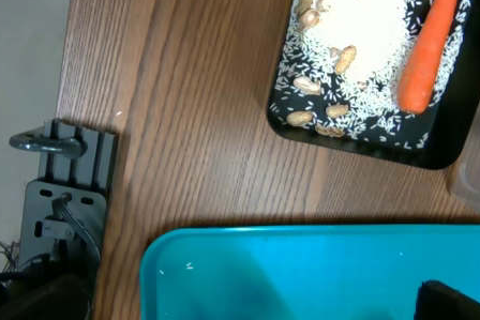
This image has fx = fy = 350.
forward reach from the fingertips to the black tray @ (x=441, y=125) = 25.6 cm.
the black tray L-R distance from jaws = 18.7 cm to the right.
